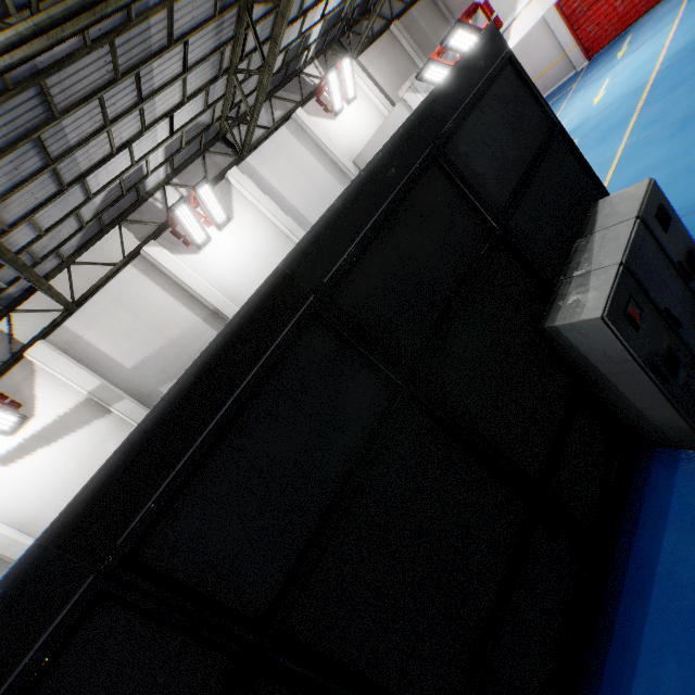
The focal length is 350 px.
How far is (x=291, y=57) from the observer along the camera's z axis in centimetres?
1284

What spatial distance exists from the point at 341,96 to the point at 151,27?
9474 mm

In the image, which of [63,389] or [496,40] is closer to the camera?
[496,40]

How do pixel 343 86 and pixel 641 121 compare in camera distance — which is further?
pixel 343 86

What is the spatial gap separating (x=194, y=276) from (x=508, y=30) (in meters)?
10.8

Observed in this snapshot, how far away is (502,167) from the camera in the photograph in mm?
3754

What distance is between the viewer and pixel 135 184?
10.1 meters

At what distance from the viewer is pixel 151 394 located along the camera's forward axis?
413 inches

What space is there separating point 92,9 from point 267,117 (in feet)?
34.3

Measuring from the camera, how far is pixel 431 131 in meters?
3.27

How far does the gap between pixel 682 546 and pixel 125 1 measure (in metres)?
8.71

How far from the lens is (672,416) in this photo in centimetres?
355

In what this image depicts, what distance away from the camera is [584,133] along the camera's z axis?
11.7m

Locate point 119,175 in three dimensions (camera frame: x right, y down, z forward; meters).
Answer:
(-5.96, -4.51, 9.11)

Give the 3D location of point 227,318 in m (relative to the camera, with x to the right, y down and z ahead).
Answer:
(-3.98, -0.96, 11.54)

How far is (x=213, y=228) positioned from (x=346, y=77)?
865 centimetres

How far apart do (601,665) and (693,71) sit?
13391 mm

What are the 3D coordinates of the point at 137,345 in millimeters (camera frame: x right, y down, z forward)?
(-6330, -49, 10469)

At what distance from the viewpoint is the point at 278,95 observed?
13.6 m

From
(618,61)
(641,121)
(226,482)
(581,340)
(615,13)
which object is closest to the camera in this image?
(226,482)

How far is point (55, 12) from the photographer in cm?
391

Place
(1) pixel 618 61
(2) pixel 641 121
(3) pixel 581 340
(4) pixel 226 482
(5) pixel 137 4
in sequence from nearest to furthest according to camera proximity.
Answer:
(4) pixel 226 482 < (3) pixel 581 340 < (5) pixel 137 4 < (2) pixel 641 121 < (1) pixel 618 61
